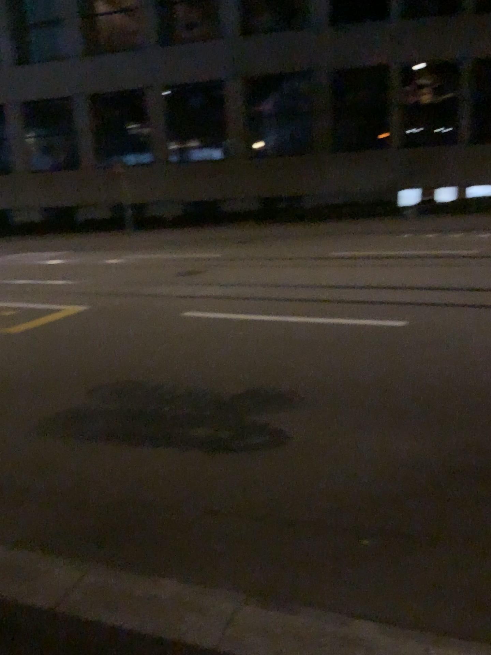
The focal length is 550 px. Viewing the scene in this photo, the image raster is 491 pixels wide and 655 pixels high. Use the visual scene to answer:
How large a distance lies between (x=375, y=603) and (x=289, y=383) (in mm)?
2521

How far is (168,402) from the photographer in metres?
4.51

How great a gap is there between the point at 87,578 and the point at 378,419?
225 centimetres

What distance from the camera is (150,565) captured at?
8.40 feet

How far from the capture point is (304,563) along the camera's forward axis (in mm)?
2525

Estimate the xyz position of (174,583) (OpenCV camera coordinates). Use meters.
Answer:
(-0.31, 1.14, 2.38)

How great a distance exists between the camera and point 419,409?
13.1 feet

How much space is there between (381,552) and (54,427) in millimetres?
2652

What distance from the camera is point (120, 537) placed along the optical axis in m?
2.80

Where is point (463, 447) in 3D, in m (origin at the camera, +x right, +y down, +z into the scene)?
(1.35, 0.79, 3.39)

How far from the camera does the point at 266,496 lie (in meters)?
3.08

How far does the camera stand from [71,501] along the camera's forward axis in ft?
10.4

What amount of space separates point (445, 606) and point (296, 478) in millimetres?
1163

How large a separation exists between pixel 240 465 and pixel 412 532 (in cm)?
113

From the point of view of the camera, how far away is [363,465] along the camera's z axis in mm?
3311

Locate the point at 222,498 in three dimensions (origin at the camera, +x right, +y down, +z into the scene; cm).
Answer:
(-12, 100, 309)

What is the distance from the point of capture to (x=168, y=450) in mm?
3701
